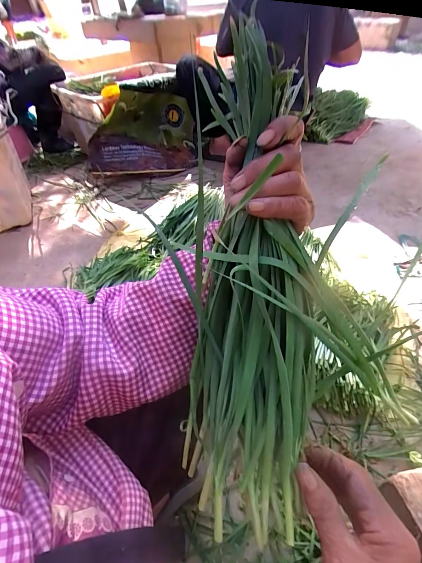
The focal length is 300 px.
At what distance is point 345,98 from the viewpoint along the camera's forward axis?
200.8 cm

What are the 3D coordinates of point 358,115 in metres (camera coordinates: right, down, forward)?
(0.976, -1.094, 1.972)

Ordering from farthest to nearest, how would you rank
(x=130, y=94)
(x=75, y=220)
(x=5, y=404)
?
(x=75, y=220) > (x=130, y=94) > (x=5, y=404)

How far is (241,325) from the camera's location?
0.764ft

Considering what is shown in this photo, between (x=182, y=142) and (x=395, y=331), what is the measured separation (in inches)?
55.92

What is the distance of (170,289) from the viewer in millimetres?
295

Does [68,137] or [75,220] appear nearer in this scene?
[75,220]

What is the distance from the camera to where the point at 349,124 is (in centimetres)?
192.5

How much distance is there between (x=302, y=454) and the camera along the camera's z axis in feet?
0.795

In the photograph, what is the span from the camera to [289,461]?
218 mm

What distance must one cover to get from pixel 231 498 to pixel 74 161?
1.701 meters

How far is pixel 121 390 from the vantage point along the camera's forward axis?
27.5 centimetres

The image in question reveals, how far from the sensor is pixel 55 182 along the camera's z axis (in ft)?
4.826

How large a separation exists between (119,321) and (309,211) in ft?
0.652

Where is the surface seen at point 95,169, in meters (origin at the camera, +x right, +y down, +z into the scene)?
(-0.543, -0.526, 1.402)

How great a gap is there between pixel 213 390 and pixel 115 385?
0.295ft

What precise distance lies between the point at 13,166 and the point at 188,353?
1.238 meters

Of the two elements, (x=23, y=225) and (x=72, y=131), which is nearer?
(x=23, y=225)

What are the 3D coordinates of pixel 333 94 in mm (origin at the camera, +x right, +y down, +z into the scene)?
(843, -1288, 2063)

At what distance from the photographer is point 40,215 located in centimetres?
131.0

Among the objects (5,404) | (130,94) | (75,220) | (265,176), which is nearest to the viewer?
(5,404)

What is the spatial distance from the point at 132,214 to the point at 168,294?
1.059 metres

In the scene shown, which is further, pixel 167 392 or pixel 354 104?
pixel 354 104
